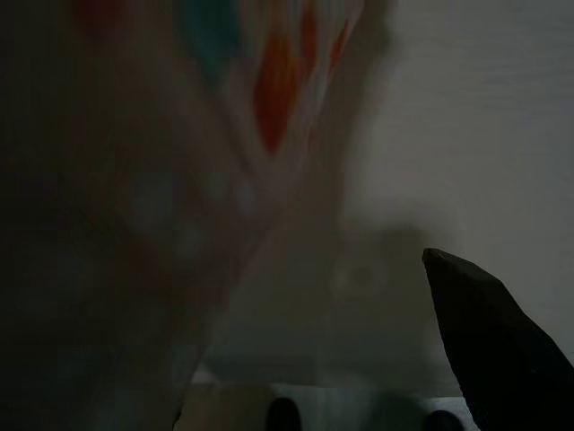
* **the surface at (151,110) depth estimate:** 8.9 cm
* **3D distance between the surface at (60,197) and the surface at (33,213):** 0.7 cm
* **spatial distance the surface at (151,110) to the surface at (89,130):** 1.5 cm
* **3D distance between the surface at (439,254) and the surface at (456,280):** 1.6 cm
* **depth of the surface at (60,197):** 8.5 cm
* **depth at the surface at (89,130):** 8.2 cm
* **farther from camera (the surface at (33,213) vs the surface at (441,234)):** The surface at (441,234)
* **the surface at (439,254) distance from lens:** 10.4 cm
